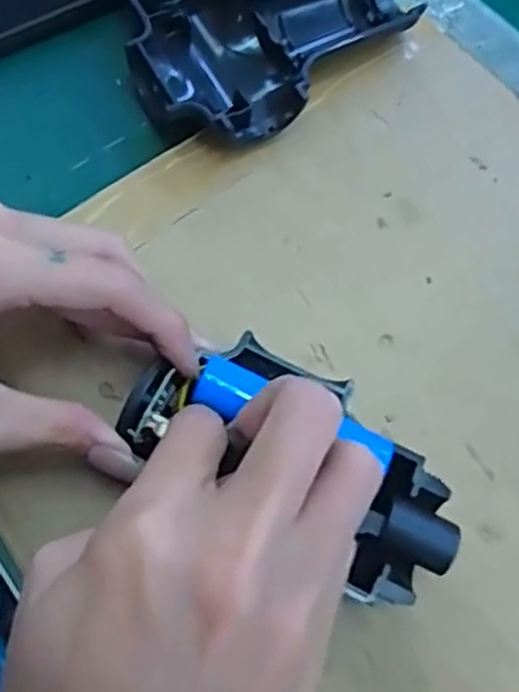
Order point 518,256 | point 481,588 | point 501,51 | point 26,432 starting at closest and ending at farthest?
point 26,432 → point 481,588 → point 518,256 → point 501,51

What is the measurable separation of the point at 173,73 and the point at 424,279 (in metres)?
0.146

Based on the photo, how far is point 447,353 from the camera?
11.97 inches

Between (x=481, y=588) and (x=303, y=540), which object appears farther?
(x=481, y=588)

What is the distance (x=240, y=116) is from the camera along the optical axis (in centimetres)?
31.5

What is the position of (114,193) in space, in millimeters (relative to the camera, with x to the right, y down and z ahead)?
(-63, -67, 310)

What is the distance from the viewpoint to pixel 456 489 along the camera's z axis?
286 millimetres

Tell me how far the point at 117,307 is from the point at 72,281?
17 millimetres

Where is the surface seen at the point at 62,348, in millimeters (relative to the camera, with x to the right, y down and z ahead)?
(-78, 0, 291)

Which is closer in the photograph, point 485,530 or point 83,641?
point 83,641

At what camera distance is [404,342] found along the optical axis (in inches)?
11.95

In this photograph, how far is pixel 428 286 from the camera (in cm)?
31.2

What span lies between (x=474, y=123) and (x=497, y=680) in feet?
0.749

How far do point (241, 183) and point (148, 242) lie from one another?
0.050m

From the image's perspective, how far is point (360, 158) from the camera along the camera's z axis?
32.9cm

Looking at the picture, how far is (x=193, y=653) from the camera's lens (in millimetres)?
173

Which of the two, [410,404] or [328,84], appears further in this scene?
[328,84]

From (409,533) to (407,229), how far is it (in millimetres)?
131

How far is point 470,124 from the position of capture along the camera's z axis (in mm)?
343

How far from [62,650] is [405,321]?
183mm

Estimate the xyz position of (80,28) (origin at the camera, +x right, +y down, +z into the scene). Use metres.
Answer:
(-0.089, -0.158, 0.341)

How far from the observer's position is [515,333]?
309 millimetres

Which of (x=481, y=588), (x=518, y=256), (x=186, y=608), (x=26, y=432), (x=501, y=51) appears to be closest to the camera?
(x=186, y=608)
